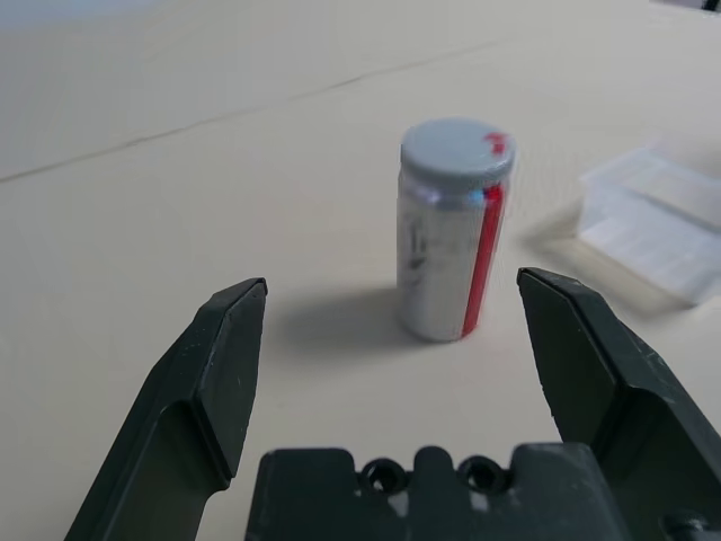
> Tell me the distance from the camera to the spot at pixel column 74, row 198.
About 34.5 centimeters.
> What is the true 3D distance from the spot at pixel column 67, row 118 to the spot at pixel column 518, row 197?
About 43.9 centimeters.
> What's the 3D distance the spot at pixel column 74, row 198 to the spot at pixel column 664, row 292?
About 43.0 centimeters.
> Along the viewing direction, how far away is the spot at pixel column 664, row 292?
About 28.9 centimeters.
